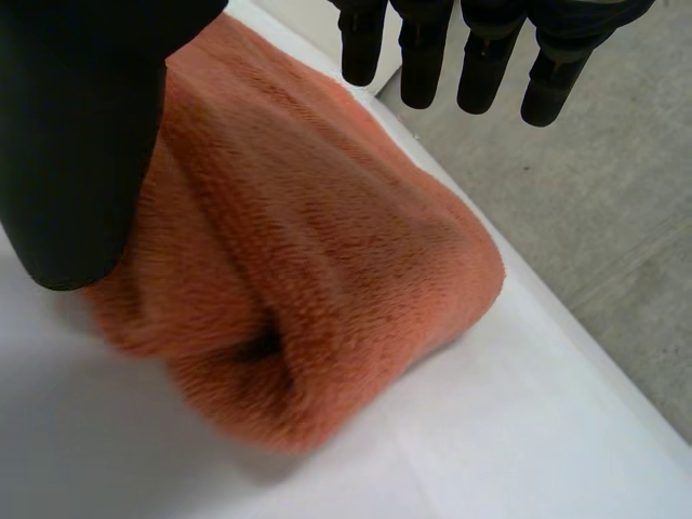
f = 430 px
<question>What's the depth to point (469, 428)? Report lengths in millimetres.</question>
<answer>Approximately 191mm.</answer>
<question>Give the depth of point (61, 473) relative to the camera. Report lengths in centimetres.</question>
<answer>The camera is 8.8cm from point (61, 473).</answer>
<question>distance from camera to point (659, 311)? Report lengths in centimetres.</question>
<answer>Its depth is about 54.5cm.</answer>
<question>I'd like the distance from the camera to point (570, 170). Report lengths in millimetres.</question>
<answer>I'd estimate 639mm.</answer>
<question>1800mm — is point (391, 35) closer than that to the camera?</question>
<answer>Yes</answer>
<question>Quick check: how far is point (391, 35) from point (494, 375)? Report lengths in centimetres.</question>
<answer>I'd say 73.8cm.</answer>
